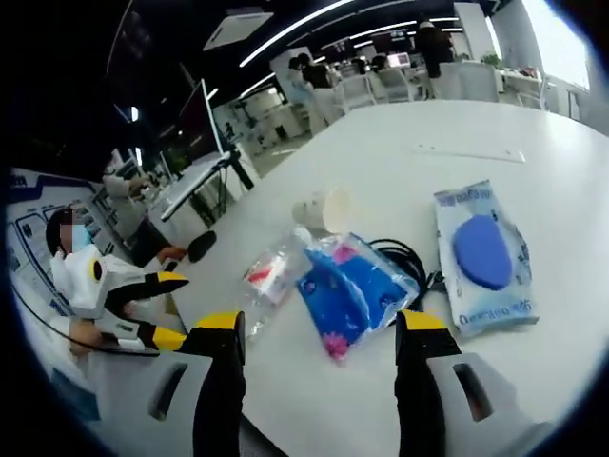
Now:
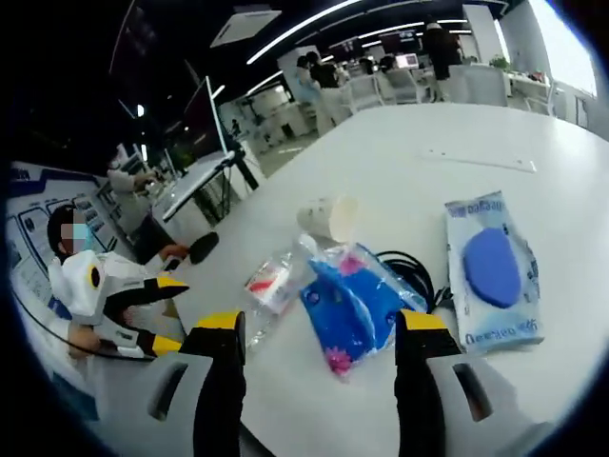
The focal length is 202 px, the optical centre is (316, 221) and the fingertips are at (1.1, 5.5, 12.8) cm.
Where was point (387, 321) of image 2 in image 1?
[381, 303]
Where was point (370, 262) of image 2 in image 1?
[363, 249]
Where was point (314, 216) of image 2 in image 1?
[308, 209]
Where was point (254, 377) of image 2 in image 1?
[254, 377]
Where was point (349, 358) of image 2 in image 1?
[346, 342]
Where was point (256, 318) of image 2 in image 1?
[255, 307]
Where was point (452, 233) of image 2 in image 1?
[441, 221]
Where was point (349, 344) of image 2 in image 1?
[345, 328]
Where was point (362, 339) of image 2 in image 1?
[357, 322]
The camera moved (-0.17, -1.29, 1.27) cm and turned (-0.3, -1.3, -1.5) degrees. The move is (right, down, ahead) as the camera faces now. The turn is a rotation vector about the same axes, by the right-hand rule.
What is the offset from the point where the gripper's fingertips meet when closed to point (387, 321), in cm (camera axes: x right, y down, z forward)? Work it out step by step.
Match in image 1: (381, 303)
Lens distortion: too large to triangulate
Depth ≈ 15.3 cm
Right of the camera ≈ 6.2 cm
Down from the camera ≈ 8.7 cm
Offset = (right, down, depth) − fingertips = (6.2, 8.7, 15.3) − (1.1, 5.5, 12.8) = (5.1, 3.2, 2.5) cm
Would the fingertips close on that exact spot? no
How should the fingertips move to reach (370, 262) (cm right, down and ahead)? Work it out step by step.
Match in image 1: (363, 249)
Lens distortion: small
Corrected for the turn = (363, 249) rotated by (0.3, 1.3, 1.5) degrees = (367, 249)
Shift in y = 249 − 262 = -13 px
Pixels from centre = 249 − 221 = 28 px
Depth = (focal length × move down − pixels from centre × move ahead) ÷ shift = (202 × (-1.29) − 28 × 1.27) ÷ (-13) = (-260.58 − 35.56) ÷ (-13) = -296.14 ÷ (-13) = 22.8 cm
Right of the camera ≈ 6.4 cm
Down from the camera ≈ 4.8 cm
Offset = (right, down, depth) − fingertips = (6.4, 4.8, 22.8) − (1.1, 5.5, 12.8) = (5.3, -0.7, 10.0) cm
Would the fingertips close on that exact spot? no
